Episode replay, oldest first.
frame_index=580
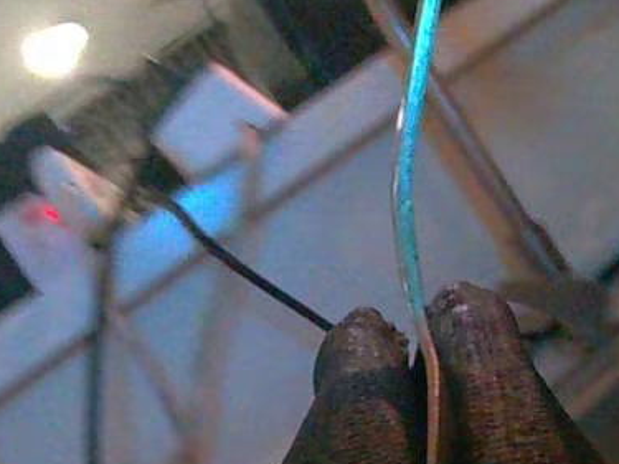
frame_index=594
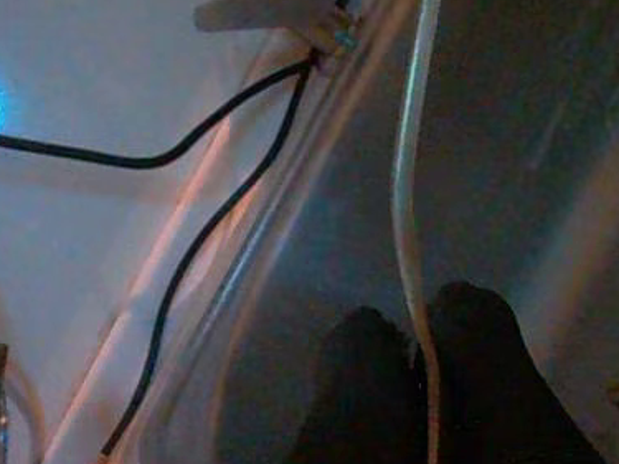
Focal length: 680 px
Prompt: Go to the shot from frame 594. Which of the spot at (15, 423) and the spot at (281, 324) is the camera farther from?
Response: The spot at (15, 423).

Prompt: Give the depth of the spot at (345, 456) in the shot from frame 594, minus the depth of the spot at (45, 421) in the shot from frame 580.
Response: -35.4 centimeters.

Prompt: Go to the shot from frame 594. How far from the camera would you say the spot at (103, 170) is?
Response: 41.7 centimeters.

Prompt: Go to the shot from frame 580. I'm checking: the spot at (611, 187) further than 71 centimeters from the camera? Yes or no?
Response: No.

